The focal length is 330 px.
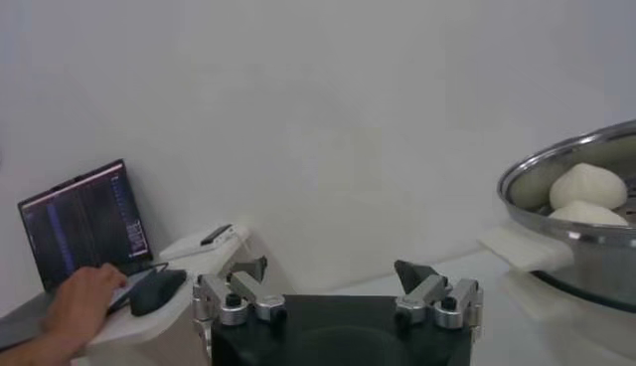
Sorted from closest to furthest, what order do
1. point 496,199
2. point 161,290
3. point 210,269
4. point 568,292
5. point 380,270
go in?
point 568,292
point 161,290
point 210,269
point 496,199
point 380,270

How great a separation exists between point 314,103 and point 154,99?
1.199 feet

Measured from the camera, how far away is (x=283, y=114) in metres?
0.681

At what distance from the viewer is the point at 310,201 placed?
71.5 cm

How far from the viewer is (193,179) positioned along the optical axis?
0.754 m

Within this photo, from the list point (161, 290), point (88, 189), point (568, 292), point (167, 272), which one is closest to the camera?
point (568, 292)

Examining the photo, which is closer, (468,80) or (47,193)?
(468,80)

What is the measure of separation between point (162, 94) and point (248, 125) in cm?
21.0

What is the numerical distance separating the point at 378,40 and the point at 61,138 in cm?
78.3

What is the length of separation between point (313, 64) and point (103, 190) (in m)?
0.574

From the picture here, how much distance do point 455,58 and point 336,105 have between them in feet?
0.771

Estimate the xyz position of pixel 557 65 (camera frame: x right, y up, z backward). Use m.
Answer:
(0.413, 0.206, -0.560)

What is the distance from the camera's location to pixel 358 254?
2.373 feet

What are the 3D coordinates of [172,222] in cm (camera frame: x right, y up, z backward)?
(-35.7, -9.2, -79.1)

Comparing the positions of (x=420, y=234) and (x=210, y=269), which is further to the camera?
(x=420, y=234)

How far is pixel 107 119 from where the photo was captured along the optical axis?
759 mm

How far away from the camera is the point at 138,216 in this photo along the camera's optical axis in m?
0.759

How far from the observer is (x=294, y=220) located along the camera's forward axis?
2.402ft

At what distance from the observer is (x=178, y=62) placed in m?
0.696

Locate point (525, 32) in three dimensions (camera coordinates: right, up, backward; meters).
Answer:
(0.355, 0.262, -0.559)

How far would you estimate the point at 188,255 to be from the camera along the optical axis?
689 mm

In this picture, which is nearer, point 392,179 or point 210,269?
point 210,269

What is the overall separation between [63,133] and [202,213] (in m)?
0.399
